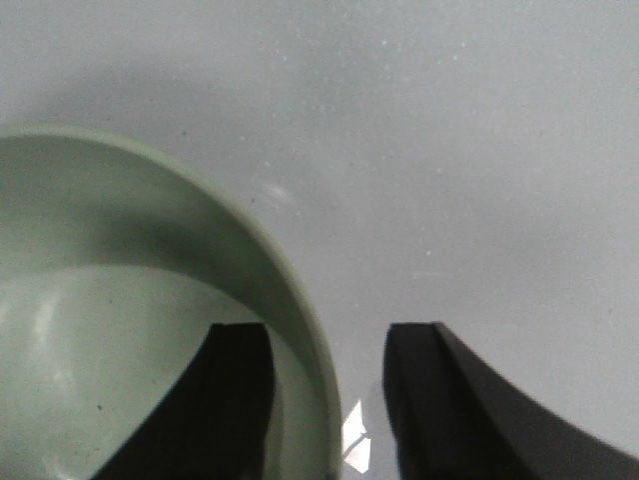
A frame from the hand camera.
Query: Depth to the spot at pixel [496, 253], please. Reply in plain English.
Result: The spot at pixel [496, 253] sits 15.7cm from the camera.
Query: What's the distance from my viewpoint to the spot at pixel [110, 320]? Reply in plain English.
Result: From the lens, the spot at pixel [110, 320] is about 16.1cm away.
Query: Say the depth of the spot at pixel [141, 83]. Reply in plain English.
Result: The depth at the spot at pixel [141, 83] is 16.6cm.
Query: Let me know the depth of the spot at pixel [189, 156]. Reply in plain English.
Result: From the lens, the spot at pixel [189, 156] is about 16.4cm away.
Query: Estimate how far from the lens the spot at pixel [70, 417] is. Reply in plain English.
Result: From the viewpoint of this photo, the spot at pixel [70, 417] is 15.9cm away.
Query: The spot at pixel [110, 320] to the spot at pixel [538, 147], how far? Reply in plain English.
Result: The actual distance between the spot at pixel [110, 320] and the spot at pixel [538, 147] is close to 14.7cm.
